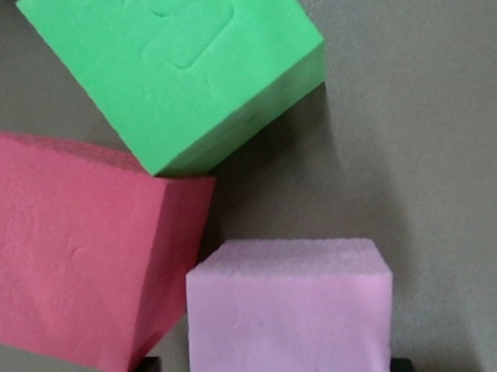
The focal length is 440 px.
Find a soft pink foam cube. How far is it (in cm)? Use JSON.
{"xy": [289, 315], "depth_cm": 13.3}
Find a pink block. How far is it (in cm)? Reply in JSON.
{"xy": [73, 255], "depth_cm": 12.6}
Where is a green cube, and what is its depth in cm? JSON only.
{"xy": [188, 41], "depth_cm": 11.6}
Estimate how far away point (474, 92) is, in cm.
17.3
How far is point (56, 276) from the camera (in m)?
0.127
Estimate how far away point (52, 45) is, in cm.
11.8
